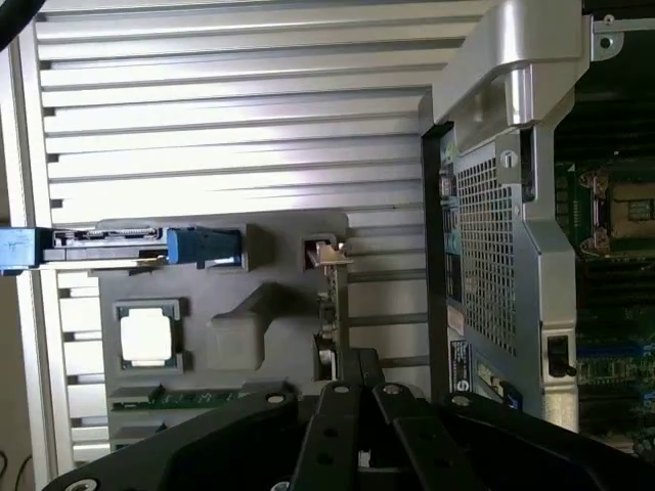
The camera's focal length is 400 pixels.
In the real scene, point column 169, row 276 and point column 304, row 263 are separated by 13 cm, point to point.
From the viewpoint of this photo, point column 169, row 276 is 35 cm away.
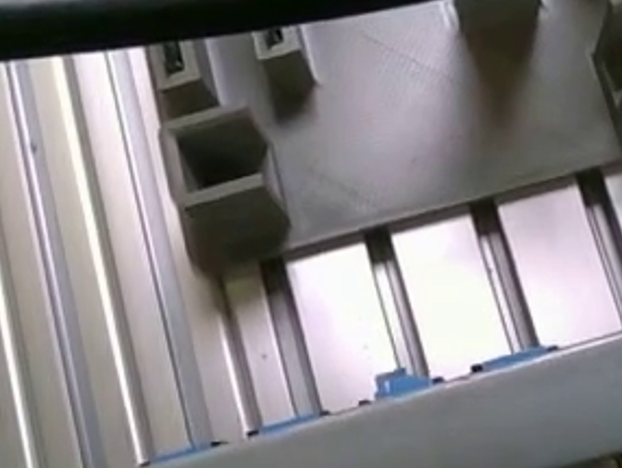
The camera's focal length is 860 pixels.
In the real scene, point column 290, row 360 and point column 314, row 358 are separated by 1 cm, point to point.
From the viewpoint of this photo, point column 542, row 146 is 31 cm away.
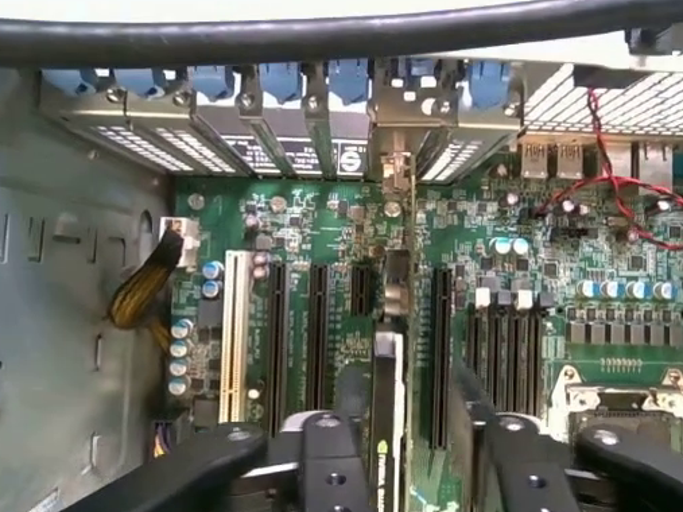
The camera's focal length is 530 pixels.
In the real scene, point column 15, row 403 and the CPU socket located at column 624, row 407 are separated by 27 cm, point to point.
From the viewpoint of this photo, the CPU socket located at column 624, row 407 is 27 cm away.
